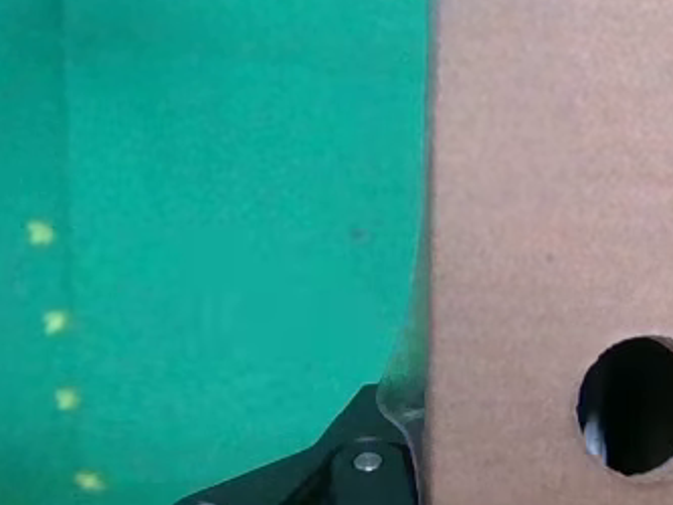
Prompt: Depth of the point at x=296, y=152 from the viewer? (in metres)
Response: Approx. 0.617 m

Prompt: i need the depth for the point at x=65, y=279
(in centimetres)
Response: Approx. 57.4 cm

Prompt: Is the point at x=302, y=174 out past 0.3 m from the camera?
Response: Yep

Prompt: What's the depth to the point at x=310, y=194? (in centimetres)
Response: Approx. 61.0 cm

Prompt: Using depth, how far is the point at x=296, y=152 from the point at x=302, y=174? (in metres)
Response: Approx. 0.016 m

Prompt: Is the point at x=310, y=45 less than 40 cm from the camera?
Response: Nope

